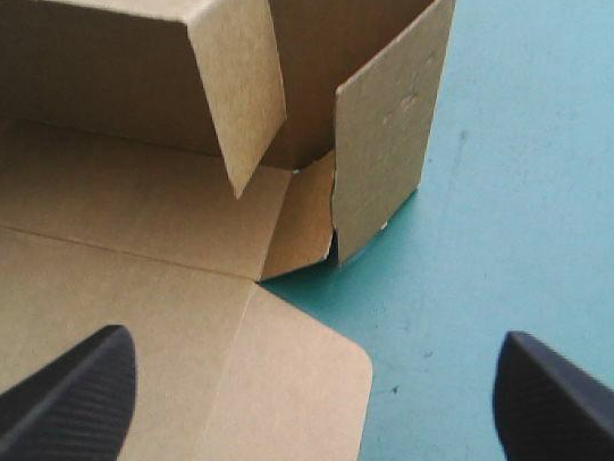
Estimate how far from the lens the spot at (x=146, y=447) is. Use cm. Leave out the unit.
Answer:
36.6
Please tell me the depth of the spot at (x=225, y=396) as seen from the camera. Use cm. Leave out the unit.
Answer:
37.9
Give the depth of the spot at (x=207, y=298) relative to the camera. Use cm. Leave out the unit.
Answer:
40.9
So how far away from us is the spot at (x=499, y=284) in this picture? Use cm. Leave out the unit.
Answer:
40.5
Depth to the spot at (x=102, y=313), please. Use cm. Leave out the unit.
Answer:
40.5
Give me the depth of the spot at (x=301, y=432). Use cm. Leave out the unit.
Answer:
36.6
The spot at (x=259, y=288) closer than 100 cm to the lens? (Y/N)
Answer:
Y
